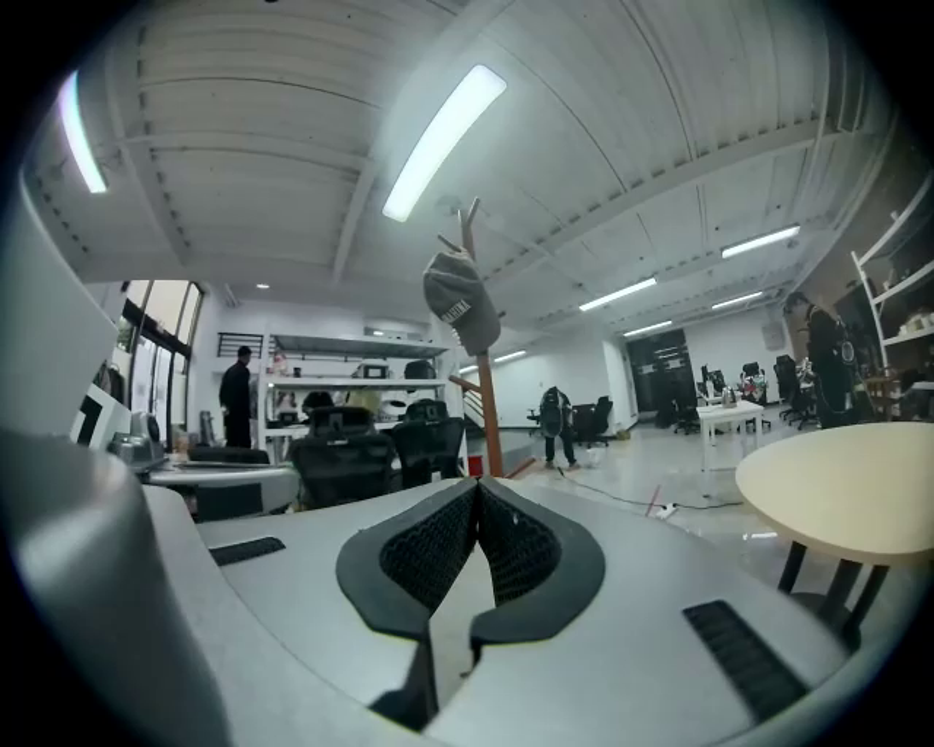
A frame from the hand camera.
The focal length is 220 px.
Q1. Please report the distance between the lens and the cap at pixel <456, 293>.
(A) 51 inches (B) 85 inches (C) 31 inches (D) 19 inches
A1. D

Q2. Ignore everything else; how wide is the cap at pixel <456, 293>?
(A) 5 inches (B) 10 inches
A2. A

